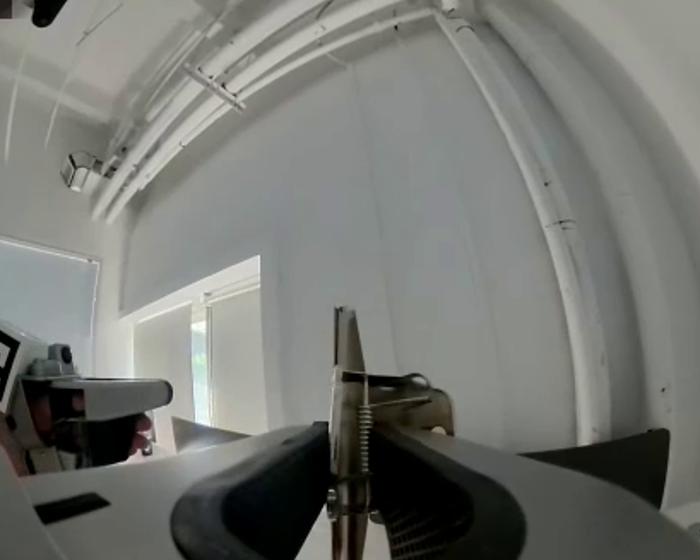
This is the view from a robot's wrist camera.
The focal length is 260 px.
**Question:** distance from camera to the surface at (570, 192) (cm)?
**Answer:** Approximately 59.9 centimeters

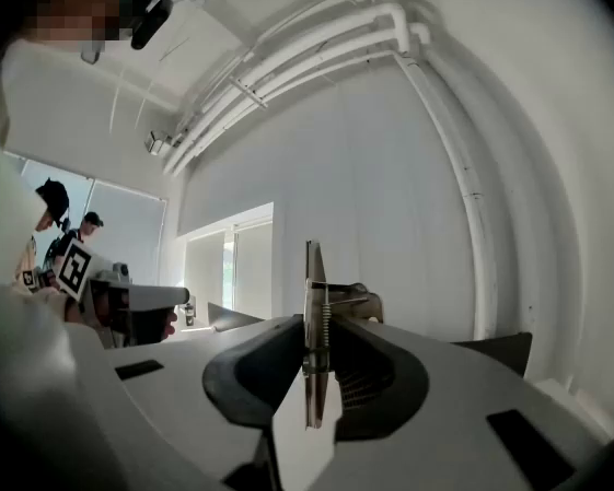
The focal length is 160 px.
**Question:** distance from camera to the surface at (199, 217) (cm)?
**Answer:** Approximately 209.5 centimeters

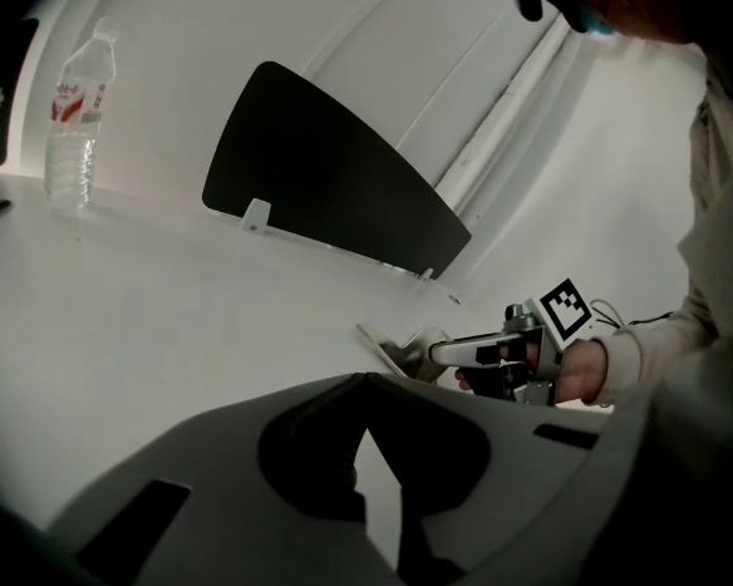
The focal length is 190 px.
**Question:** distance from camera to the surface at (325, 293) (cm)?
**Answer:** Approximately 31.4 centimeters

